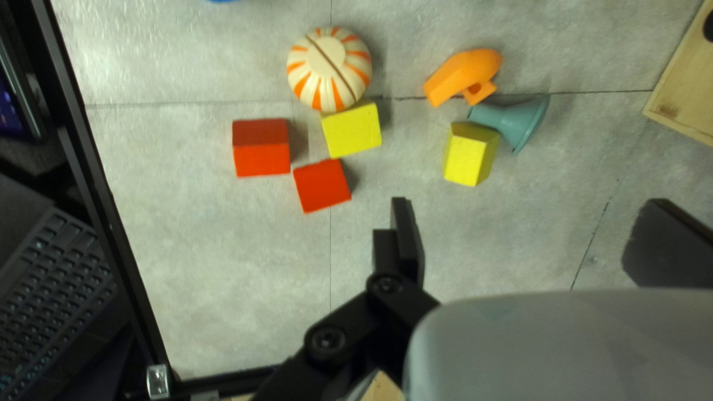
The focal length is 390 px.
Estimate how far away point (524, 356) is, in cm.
6.8
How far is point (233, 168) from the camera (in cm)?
31.5
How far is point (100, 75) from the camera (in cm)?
26.1
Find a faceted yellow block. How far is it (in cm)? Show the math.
Position in the image: (469, 154)
Endpoints: (461, 184), (477, 124)
Span in pixels = √((477 - 461)² + (184 - 124)²) = 62 px
Actual span ≈ 5.1 cm
Depth = focal length × actual span / span in pixels = 390 × 5.1 / 62 = 32.1 cm
